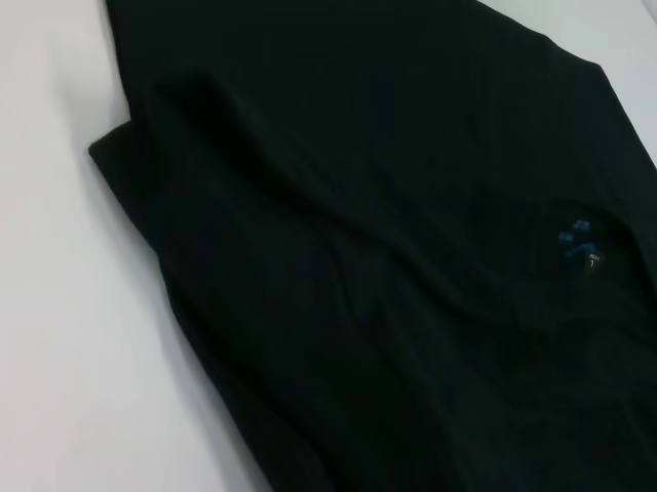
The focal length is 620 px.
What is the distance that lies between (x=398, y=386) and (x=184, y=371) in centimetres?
8.7

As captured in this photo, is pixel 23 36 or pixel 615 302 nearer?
pixel 23 36

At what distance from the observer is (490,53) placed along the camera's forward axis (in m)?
0.47

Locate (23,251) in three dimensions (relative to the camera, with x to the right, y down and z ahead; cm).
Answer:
(-8.5, 0.1, 18.1)

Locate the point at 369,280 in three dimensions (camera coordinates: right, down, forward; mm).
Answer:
(20, 13, 257)

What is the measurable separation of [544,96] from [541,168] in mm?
103

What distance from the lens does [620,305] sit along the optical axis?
393 millimetres

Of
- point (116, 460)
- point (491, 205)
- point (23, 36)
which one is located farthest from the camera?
point (491, 205)

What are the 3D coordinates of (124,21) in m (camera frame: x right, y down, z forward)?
(-0.079, -0.092, 0.254)

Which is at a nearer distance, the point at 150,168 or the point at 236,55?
the point at 150,168

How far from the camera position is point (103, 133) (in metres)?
0.22

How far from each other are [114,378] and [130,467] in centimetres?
2.5

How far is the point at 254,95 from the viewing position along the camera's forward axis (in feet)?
0.94

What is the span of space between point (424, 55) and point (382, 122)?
0.09 meters

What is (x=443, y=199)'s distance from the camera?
1.107ft

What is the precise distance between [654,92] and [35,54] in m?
0.69

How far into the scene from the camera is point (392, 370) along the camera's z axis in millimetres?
242

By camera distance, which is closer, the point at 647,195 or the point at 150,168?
the point at 150,168

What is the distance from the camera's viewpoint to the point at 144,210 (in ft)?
0.70

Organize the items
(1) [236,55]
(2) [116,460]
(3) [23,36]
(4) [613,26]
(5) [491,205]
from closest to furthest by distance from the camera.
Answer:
(2) [116,460] → (3) [23,36] → (1) [236,55] → (5) [491,205] → (4) [613,26]

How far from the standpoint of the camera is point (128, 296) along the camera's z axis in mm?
194

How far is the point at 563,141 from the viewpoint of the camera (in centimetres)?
47.7

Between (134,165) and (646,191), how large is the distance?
0.45 meters
